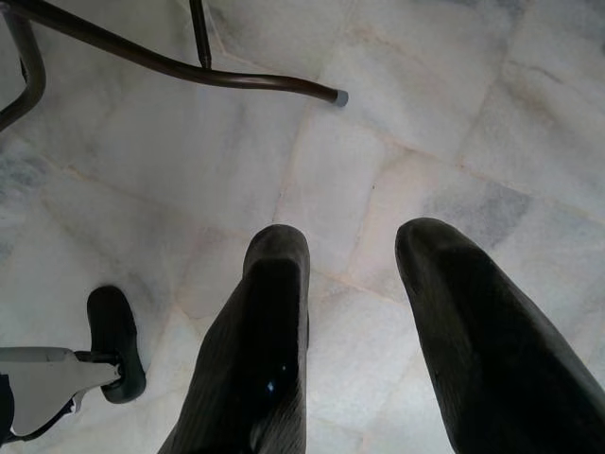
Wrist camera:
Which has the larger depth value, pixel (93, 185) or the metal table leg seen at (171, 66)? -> pixel (93, 185)
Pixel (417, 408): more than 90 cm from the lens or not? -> No
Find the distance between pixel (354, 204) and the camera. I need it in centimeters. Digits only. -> 64.7
